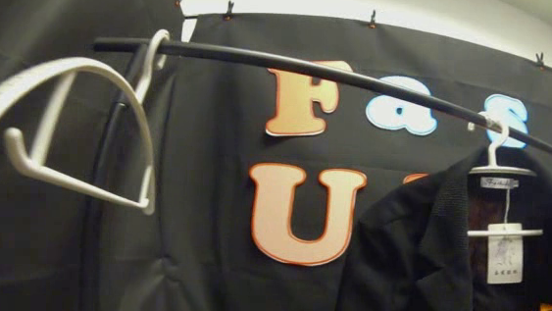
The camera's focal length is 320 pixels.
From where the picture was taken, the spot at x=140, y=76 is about 11.1 inches away.
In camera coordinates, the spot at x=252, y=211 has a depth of 35.8 inches.
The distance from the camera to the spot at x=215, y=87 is 42.1 inches.
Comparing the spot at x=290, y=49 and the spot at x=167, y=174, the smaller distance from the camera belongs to the spot at x=167, y=174.
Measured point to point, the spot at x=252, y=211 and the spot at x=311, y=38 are 29.3 inches apart.
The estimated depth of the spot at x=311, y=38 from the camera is 43.8 inches.
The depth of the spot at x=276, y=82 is 40.9 inches.
